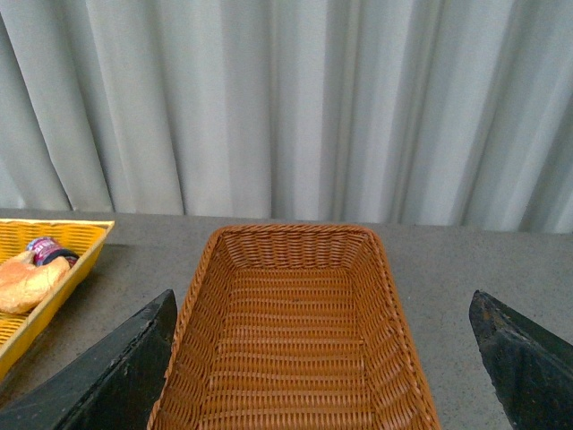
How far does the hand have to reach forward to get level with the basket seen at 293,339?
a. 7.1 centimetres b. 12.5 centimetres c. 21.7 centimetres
c. 21.7 centimetres
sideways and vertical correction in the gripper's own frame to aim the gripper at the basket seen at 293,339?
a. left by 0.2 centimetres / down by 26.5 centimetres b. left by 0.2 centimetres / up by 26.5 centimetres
a. left by 0.2 centimetres / down by 26.5 centimetres
